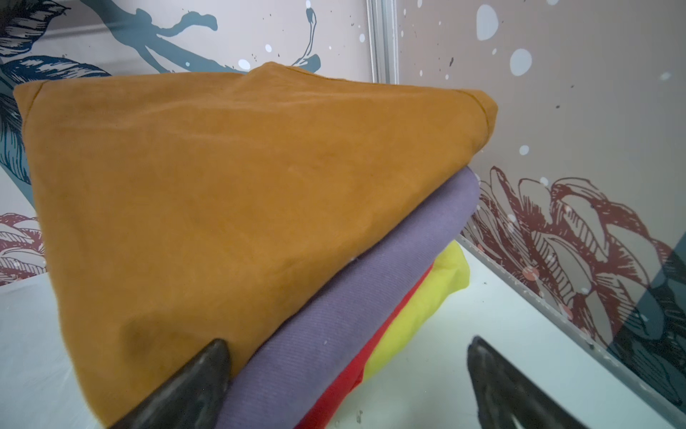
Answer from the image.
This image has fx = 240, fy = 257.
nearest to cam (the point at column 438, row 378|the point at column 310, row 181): the point at column 310, row 181
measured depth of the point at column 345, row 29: 460 millimeters
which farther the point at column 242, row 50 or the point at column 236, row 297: the point at column 242, row 50
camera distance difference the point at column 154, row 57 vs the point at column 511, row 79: 137 millimeters
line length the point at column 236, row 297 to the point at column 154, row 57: 482 millimeters
